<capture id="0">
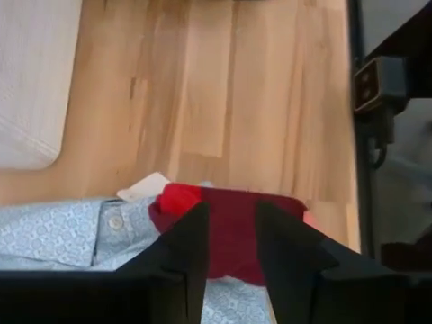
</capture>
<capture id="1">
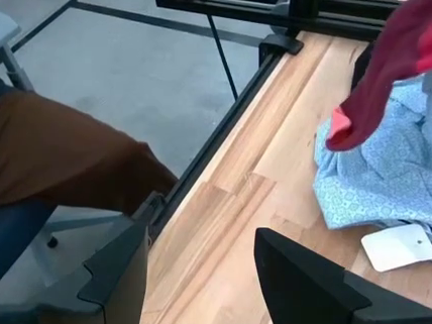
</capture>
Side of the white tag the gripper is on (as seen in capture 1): left
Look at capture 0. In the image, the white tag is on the left.
